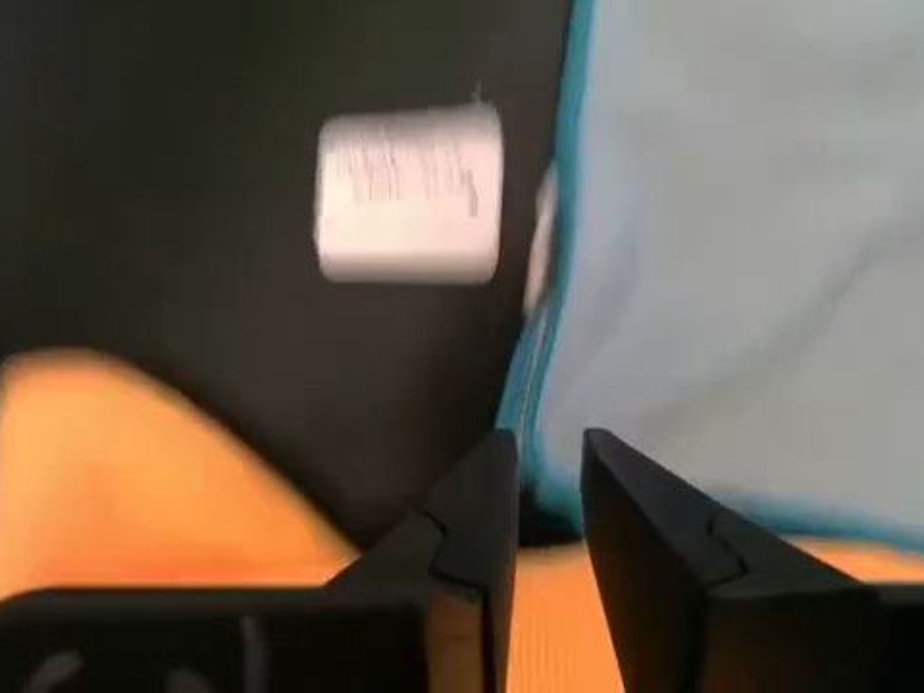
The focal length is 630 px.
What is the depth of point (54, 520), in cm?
14.0
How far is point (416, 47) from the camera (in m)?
0.172
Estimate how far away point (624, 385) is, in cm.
16.9
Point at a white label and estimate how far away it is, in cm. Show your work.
Location: (409, 164)
Edges: (317, 190), (500, 194)
Size in the image = √((500 - 317)² + (194 - 190)²) = 183 px
Physical size ≈ 5.0 cm
Depth = focal length × physical size / size in the image = 630 × 5.0 / 183 = 17.2 cm
